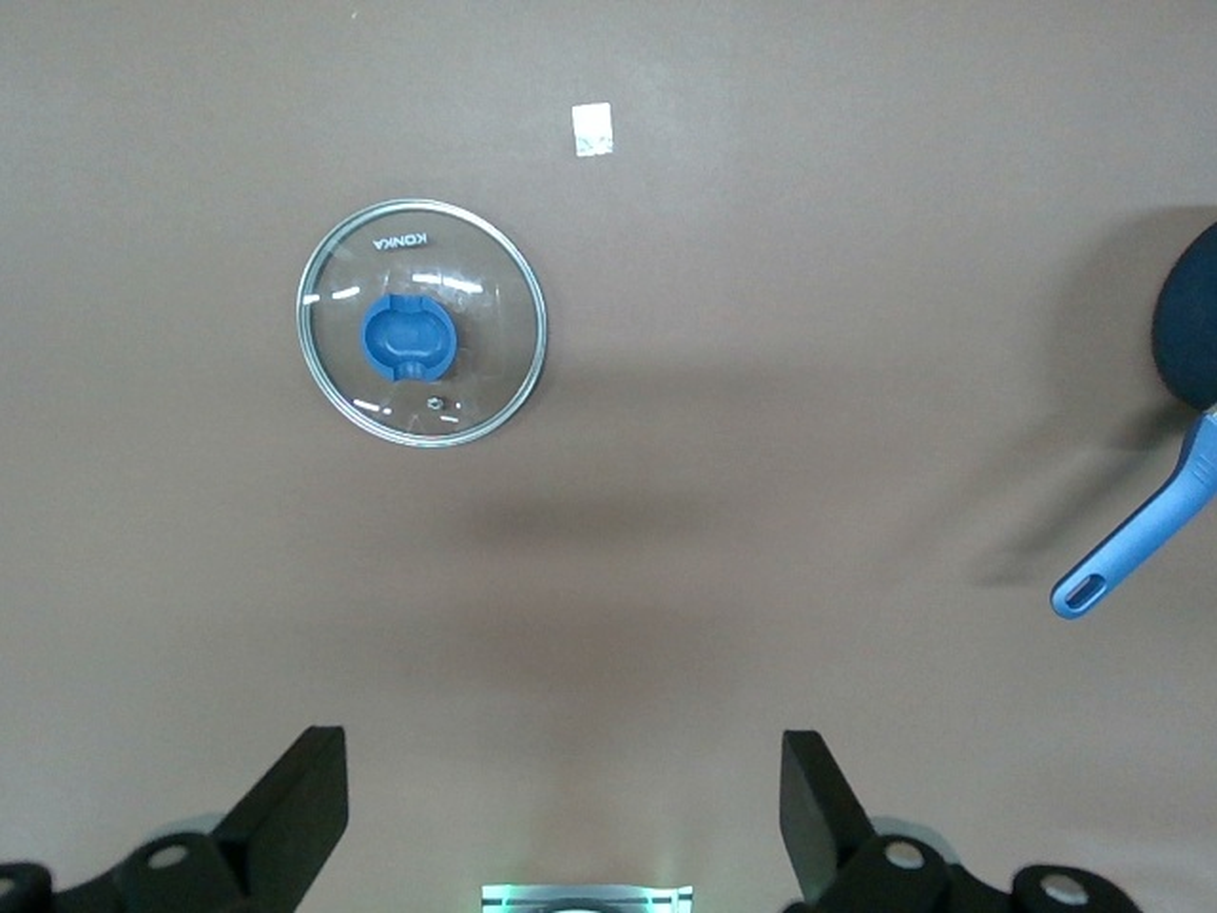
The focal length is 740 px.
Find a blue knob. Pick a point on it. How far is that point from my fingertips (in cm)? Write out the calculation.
Where the fingertips would meet: at (568, 743), depth ≈ 16.4 cm
Blue knob: at (407, 333), depth ≈ 49.1 cm
Ahead = object depth - fingertip depth = 49.1 - 16.4 = 32.7 cm
Right of the fingertips ≈ -12.8 cm
Down from the fingertips ≈ -15.0 cm
Total distance = √(ahead² + right² + down²) = √(32.7² + (-12.8)² + (-15.0)²) = 38.2 cm
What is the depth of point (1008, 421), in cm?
54.5
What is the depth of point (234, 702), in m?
0.59
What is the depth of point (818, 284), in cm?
51.0
